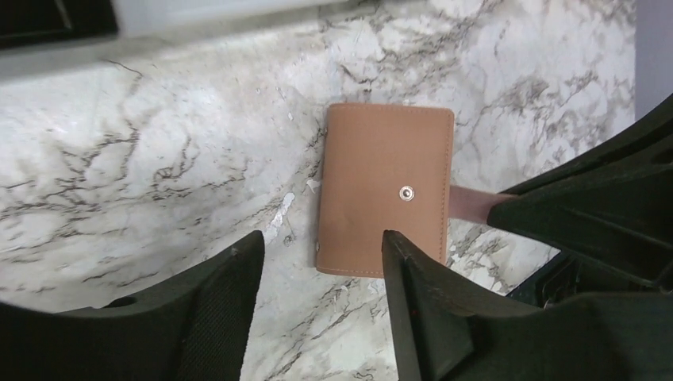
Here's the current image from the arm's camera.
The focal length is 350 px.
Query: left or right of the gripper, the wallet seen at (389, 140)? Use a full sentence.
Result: With respect to the fingers, the wallet seen at (389, 140) is located on the right.
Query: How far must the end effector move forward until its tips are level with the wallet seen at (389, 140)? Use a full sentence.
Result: Along where the gripper points, the separation between its tips and the wallet seen at (389, 140) is 76 millimetres.
